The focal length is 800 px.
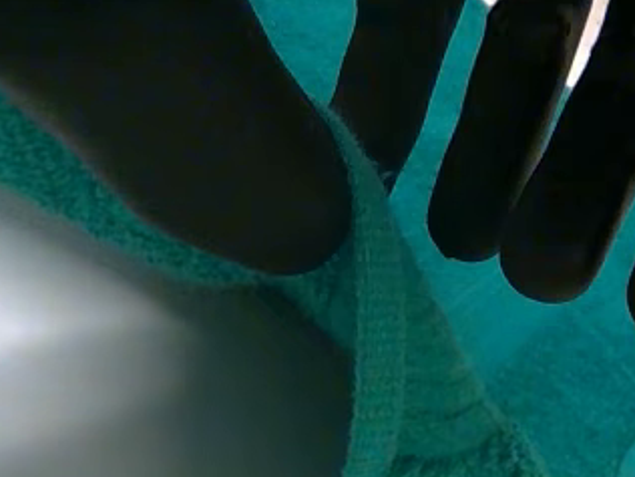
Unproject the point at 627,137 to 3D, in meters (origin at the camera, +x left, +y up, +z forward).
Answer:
(-0.051, 0.017, 0.127)

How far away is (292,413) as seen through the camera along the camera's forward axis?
20.6 centimetres

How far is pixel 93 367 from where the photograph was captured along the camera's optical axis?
0.629 ft

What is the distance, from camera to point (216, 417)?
0.20 metres

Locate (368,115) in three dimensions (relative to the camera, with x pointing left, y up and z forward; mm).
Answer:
(-10, 23, 154)

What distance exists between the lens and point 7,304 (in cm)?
19.4

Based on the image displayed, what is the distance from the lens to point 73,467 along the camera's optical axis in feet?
0.57

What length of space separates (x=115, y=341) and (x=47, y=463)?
0.114 feet

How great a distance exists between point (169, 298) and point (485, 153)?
9.9 cm

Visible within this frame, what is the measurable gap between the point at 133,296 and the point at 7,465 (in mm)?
53

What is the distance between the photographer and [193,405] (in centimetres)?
19.6

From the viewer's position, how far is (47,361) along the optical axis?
0.19 meters

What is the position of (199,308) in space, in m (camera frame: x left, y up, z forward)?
(0.030, -0.019, 0.212)

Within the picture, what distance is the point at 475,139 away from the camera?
14.7 cm

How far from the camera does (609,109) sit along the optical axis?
0.13 meters

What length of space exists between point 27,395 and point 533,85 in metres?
0.13
